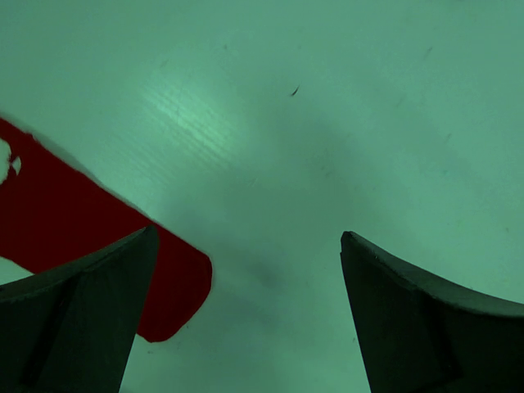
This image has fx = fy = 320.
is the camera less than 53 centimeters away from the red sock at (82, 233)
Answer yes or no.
yes
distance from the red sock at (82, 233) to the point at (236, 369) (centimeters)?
I get 17.7 centimeters.
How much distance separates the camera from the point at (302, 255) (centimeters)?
Depth: 29.4 centimeters.
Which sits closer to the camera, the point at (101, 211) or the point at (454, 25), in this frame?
It looks like the point at (101, 211) is nearer.
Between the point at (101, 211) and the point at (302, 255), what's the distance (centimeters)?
Approximately 17.5 centimeters.
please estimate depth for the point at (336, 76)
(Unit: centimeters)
Looks like 29.0 centimeters.
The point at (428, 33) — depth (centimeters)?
Approximately 30.8 centimeters.
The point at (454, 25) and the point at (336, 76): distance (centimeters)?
approx 13.9 centimeters
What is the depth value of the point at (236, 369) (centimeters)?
That's 28.7 centimeters.
